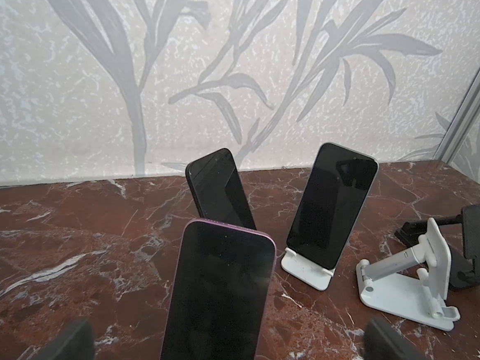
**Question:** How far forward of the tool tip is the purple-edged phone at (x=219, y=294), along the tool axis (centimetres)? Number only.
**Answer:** 8

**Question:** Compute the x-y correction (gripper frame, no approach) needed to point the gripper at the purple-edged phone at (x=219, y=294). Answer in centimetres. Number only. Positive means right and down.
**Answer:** -1, 8

